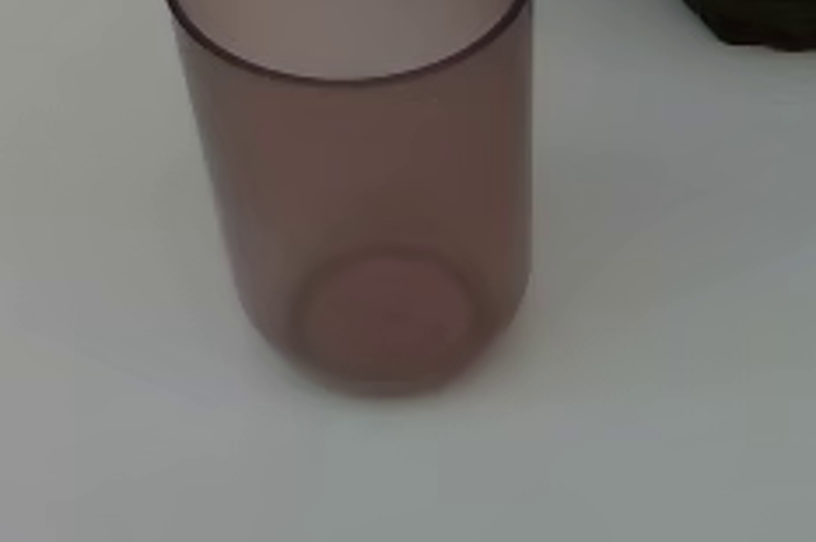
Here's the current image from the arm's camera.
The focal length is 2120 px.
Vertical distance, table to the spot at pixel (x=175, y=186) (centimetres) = 0
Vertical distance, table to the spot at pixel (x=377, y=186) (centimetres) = 7
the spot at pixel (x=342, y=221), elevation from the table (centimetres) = 6
